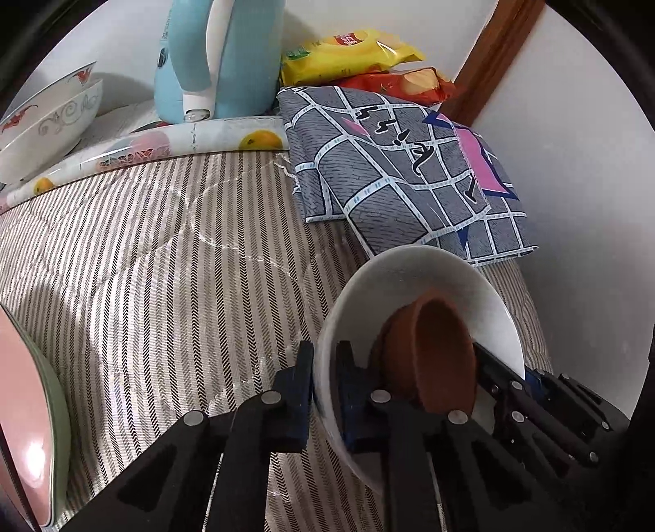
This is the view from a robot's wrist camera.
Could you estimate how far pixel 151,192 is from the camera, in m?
0.159 m
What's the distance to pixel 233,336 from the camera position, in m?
0.133 m
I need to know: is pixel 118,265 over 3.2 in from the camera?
yes
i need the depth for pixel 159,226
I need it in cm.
14.9 cm
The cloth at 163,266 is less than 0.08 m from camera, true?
no
